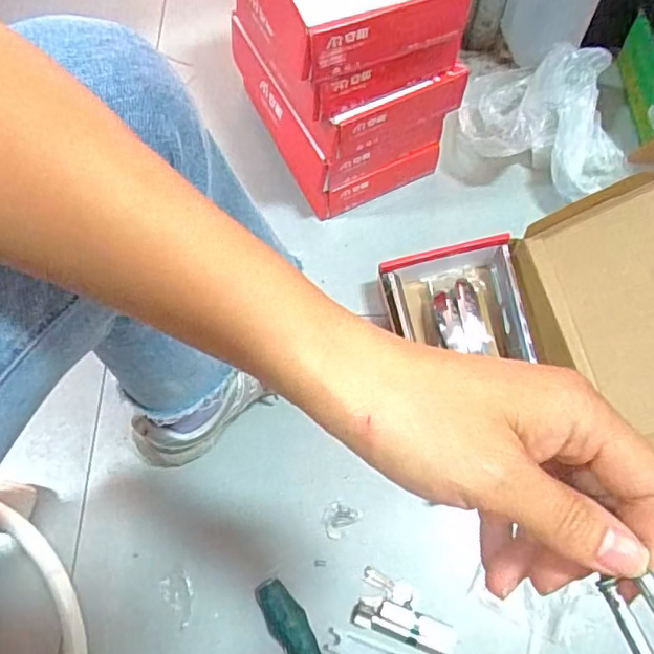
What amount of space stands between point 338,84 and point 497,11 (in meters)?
0.345

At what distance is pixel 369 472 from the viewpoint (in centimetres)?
61.7

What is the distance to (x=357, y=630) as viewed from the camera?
0.561 m

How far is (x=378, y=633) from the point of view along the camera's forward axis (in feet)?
1.834

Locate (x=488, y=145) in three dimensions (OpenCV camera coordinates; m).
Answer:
(0.187, -0.210, 0.696)

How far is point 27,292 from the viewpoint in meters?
0.267

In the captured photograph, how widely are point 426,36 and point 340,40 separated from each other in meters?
0.083

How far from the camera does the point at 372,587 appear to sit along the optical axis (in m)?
0.576

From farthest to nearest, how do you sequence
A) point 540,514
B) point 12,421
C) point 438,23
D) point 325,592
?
point 325,592 → point 438,23 → point 12,421 → point 540,514

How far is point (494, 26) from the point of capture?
0.776 metres

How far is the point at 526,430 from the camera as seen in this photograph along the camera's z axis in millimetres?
177

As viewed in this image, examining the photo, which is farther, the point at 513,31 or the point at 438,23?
the point at 513,31

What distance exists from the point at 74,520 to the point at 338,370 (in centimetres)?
53.4

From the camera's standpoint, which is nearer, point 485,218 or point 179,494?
point 179,494

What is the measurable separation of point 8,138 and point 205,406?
36.5 cm

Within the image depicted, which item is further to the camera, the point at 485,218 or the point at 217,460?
the point at 485,218

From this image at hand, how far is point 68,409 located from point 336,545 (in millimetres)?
325

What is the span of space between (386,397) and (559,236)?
1.732ft

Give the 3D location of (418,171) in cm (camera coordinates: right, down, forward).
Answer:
(11.2, -18.9, 73.3)

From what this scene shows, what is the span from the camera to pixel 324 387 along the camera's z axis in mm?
183

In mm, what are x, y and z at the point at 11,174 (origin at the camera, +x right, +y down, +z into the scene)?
(-100, -48, 190)

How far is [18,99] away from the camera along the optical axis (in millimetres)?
192

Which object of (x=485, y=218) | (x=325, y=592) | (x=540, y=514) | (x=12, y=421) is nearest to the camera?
(x=540, y=514)
